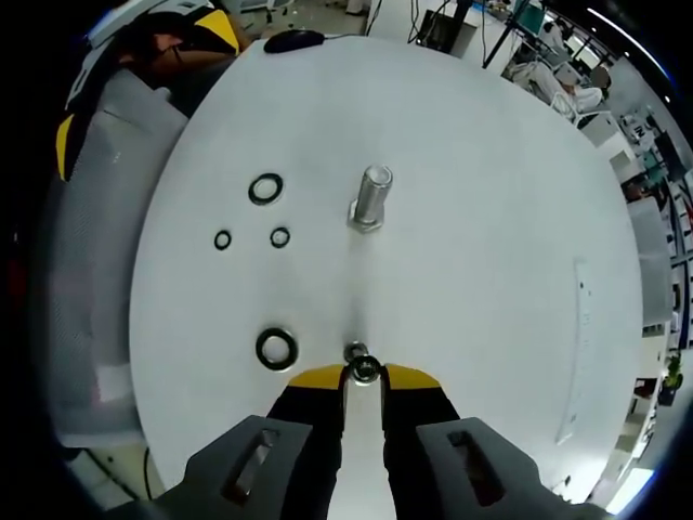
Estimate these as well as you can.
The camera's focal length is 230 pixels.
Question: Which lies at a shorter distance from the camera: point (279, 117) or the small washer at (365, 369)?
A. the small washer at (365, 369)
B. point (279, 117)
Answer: A.

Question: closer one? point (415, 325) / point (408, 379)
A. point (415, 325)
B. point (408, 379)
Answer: B.

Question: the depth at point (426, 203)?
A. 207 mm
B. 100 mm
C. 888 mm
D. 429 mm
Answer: A.

